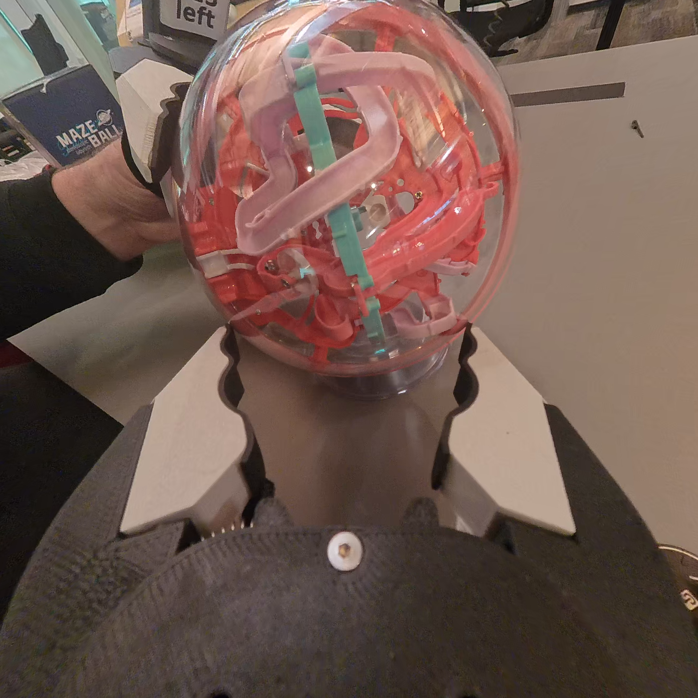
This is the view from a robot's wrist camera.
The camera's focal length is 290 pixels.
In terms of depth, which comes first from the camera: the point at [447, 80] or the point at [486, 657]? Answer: The point at [486, 657].
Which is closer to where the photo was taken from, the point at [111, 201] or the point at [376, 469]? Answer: The point at [376, 469].
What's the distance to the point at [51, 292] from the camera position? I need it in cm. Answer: Approximately 24.6 centimetres.
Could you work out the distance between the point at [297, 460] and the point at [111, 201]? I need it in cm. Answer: Approximately 23.2 centimetres.
